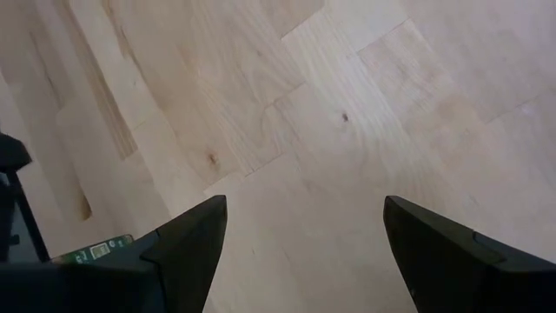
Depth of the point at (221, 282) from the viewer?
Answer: 27.0 centimetres
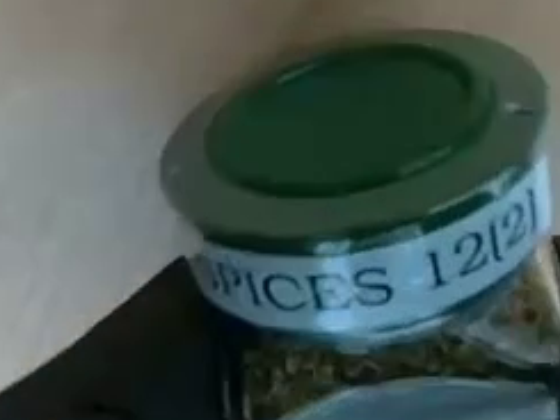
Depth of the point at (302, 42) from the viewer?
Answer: 10.2 centimetres
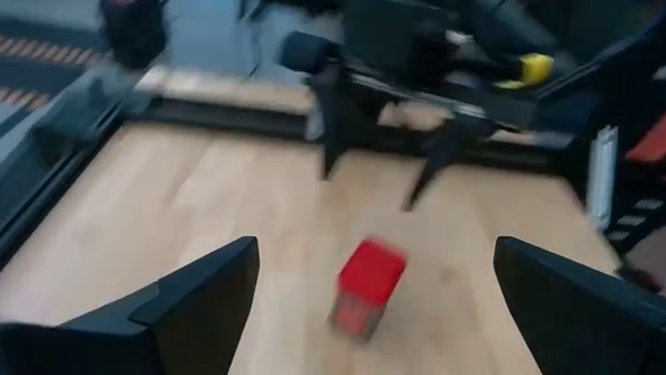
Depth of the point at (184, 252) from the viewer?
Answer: 39.9 centimetres
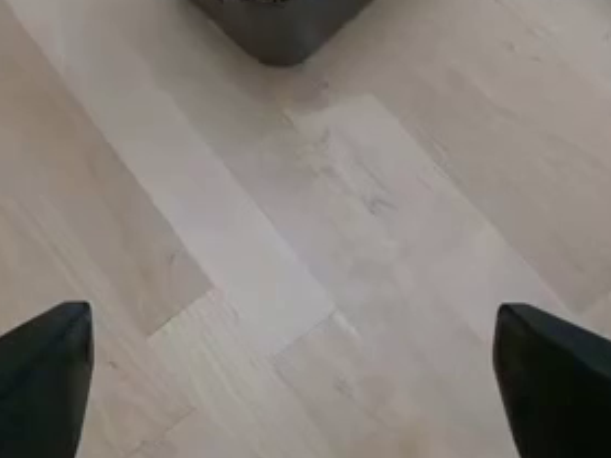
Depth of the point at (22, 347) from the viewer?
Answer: 8.3 centimetres
